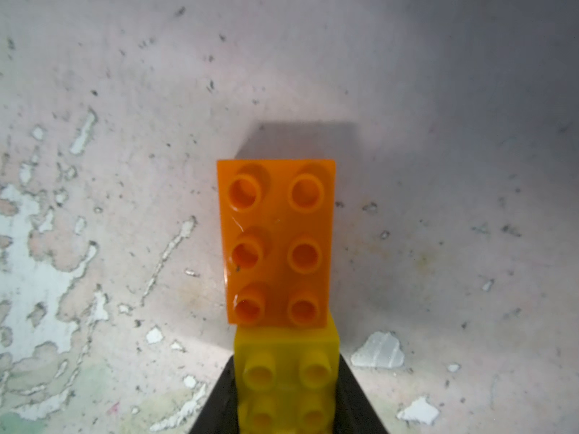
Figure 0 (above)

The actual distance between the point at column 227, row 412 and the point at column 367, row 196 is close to 0.078 metres.
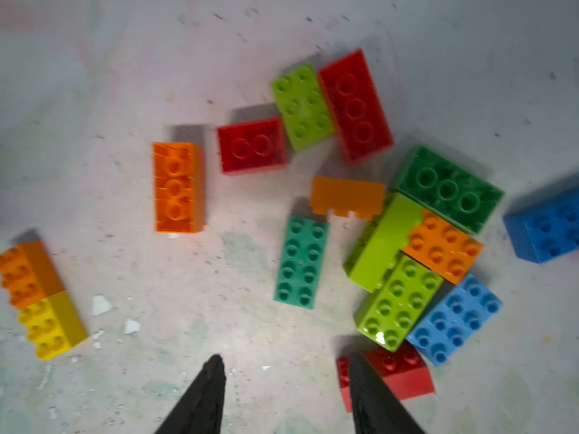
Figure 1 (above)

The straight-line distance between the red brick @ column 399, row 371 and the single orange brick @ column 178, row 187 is 0.213 metres.
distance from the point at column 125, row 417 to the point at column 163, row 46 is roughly 0.326 metres
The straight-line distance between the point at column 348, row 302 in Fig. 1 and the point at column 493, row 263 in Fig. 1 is 0.113 metres.
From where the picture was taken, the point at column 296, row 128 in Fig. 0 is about 0.085 metres away.
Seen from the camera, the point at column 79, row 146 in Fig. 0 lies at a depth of 0.087 metres.
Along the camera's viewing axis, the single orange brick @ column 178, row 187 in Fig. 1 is 0.197 metres out.
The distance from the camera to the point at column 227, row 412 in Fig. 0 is 0.069 metres.
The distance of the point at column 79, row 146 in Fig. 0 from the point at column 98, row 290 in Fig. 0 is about 0.055 metres.
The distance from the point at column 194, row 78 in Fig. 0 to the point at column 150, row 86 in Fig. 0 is 0.016 metres.
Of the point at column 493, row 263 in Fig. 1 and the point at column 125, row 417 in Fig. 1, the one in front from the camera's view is the point at column 493, row 263 in Fig. 1.
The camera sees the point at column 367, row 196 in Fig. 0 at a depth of 0.089 metres.
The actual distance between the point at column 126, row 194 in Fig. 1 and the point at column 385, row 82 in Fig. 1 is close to 0.236 metres.
